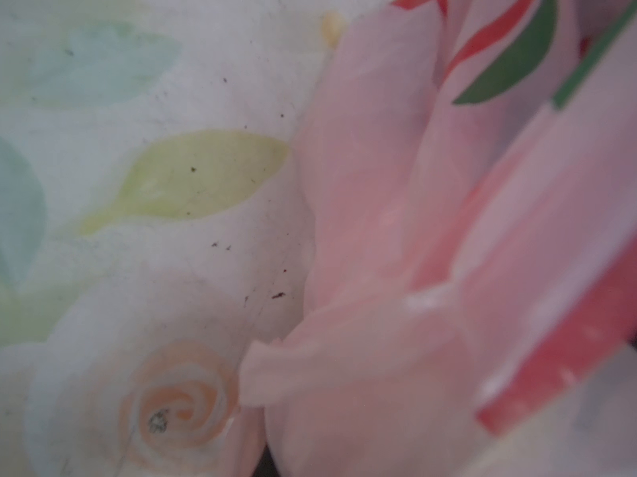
Give an estimate of the distance between the surface at (232, 58) and the surface at (179, 124). Use a full sentence.
Answer:
A straight line from the surface at (232, 58) to the surface at (179, 124) would be 1.1 inches long.
Tell me how far into the scene the surface at (179, 124) sits, measured from the camera. Use a full sentence.
Answer:
The range from the camera to the surface at (179, 124) is 3.2 inches.
in the picture how much farther away the surface at (315, 248) is than the surface at (97, 218)
Use a full sentence.
Answer:
The surface at (315, 248) is farther from the camera than the surface at (97, 218) by 1.2 inches.
the camera and the surface at (18, 449) more than 5 inches apart? Yes or no?
Answer:
no
